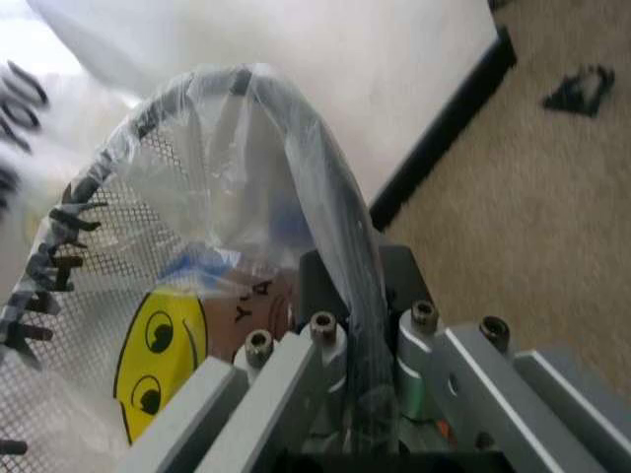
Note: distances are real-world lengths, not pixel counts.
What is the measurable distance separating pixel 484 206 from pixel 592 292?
144 millimetres

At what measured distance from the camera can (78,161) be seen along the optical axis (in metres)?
0.324

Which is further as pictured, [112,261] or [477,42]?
[477,42]

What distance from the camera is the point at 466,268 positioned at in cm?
42.2

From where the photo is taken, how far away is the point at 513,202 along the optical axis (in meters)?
0.410

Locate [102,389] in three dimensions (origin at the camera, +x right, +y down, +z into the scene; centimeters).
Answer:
(-12.5, 6.6, 18.8)

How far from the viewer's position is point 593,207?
0.347 metres

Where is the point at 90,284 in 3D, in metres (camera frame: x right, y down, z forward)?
(-0.132, 0.020, 0.189)

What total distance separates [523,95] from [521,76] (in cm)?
2.8

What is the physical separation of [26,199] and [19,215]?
15 millimetres

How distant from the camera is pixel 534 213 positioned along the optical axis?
1.268ft

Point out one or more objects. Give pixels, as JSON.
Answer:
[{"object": "garbage bag", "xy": [227, 168]}]

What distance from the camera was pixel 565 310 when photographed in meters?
0.331

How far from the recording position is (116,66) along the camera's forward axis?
343 millimetres

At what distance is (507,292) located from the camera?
1.239 ft

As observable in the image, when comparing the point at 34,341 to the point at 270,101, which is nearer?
the point at 270,101

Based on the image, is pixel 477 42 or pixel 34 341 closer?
pixel 34 341

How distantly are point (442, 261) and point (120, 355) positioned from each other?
39.3 cm
